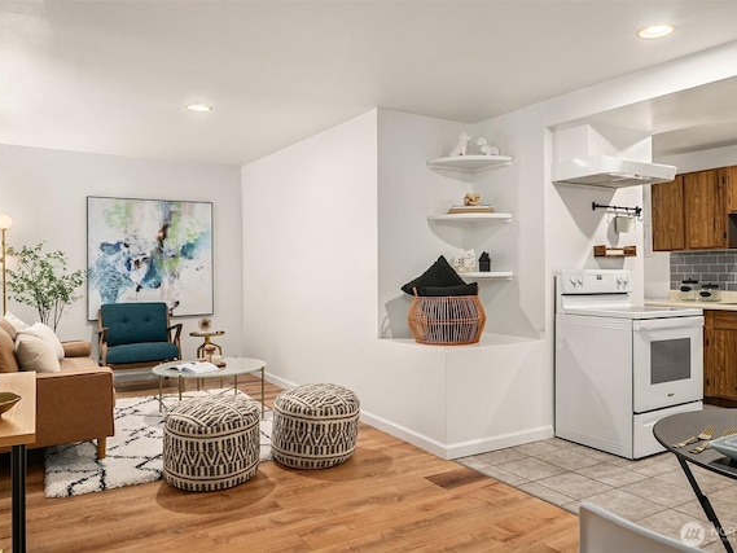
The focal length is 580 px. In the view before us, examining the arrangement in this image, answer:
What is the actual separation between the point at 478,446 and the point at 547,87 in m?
2.40

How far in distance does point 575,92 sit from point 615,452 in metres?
2.39

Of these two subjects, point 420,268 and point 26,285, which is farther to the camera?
point 26,285

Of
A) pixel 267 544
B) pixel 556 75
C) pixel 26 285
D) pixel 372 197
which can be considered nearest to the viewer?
pixel 267 544

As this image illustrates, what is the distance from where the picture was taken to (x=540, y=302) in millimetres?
4123

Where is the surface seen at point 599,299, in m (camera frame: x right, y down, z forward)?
(1.69, 0.17, 4.21)

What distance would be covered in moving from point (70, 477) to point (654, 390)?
138 inches

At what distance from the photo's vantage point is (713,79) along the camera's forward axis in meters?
3.14

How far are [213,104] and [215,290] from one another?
2.93 metres

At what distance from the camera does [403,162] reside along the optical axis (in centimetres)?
439

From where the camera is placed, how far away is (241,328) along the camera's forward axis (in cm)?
697

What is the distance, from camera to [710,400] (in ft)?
16.6

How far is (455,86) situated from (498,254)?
4.44ft

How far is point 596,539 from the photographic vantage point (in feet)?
3.52

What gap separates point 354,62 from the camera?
3.40 metres

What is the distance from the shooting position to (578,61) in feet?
11.0

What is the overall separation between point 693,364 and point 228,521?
3.10 m

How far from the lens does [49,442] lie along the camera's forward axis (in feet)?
11.0

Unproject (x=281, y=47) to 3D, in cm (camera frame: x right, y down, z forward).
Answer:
(-47, -125, 319)

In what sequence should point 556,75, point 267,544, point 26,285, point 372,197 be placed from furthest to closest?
point 26,285 > point 372,197 > point 556,75 > point 267,544

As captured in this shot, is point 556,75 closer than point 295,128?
Yes

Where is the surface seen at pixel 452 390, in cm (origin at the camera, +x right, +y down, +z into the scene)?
(54, 72, 368)
